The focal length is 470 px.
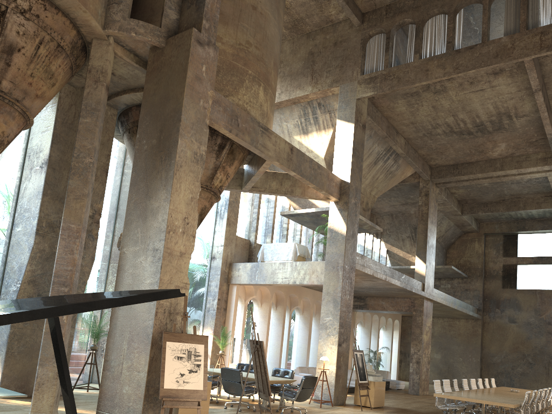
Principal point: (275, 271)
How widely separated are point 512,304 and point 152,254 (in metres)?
23.8

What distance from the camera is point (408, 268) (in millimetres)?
25891

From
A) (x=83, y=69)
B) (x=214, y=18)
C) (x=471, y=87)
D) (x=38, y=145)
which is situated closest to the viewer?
(x=214, y=18)

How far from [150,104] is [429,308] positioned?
15006 millimetres

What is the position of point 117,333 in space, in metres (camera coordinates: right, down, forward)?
(-2.51, 0.99, 7.49)

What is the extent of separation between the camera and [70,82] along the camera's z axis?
9628 mm

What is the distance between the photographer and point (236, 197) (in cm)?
1651

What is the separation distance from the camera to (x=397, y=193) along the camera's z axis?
21837mm

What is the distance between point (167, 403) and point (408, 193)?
1776 centimetres

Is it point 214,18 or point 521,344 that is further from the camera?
point 521,344

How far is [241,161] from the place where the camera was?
11.6m

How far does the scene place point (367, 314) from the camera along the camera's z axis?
24647mm

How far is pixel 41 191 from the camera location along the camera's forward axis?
9309 mm

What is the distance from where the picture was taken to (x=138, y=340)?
23.5 ft

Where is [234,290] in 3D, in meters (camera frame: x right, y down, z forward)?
(-1.39, 0.65, 16.00)

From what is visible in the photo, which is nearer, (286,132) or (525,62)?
(525,62)

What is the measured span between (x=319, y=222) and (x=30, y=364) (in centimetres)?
1140

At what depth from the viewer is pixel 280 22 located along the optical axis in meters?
11.7

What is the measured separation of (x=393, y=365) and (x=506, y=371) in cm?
594

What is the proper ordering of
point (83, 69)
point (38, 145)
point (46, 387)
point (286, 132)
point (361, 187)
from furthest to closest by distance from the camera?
point (361, 187) → point (286, 132) → point (38, 145) → point (83, 69) → point (46, 387)

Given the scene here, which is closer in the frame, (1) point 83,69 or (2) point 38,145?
(1) point 83,69

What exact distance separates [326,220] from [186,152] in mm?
10516

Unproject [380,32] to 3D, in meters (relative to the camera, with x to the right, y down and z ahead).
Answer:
(3.09, -7.07, 14.05)
